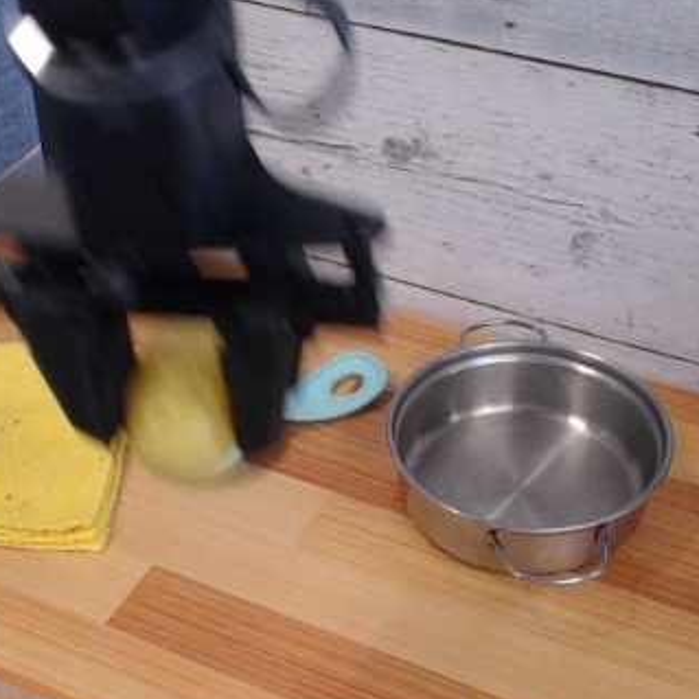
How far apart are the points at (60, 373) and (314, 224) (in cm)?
7.4
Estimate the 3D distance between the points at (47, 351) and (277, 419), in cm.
5.7
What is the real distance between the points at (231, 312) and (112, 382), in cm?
4.6
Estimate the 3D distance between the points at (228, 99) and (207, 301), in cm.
4.5
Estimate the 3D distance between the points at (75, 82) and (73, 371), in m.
0.082
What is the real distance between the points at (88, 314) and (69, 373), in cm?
1.5
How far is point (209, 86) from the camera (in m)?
0.261
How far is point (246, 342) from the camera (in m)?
0.303
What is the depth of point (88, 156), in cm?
27.3
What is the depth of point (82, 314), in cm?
31.2
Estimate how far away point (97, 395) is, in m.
0.328
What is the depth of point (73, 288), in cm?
31.4
